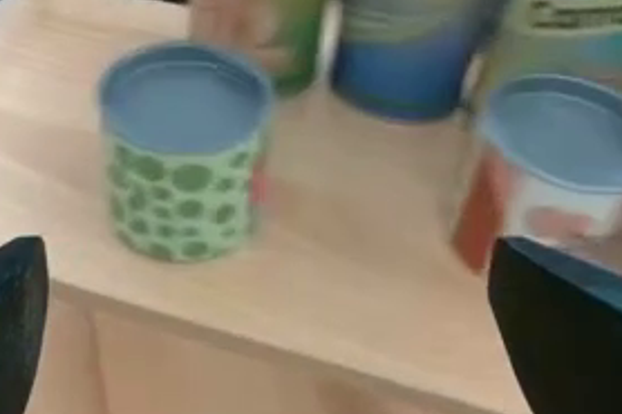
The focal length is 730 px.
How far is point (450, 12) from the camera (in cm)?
29.6
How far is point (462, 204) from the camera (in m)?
0.27
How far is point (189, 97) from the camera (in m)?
0.26
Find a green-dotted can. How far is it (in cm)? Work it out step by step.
Pixel: (184, 92)
Edges: (186, 43), (186, 260)
Size in the image = 260 - 43 = 217 px
Real size ~ 8.1 cm
Depth = focal length * real size / size in the image = 730 * 8.1 / 217 = 27.2 cm
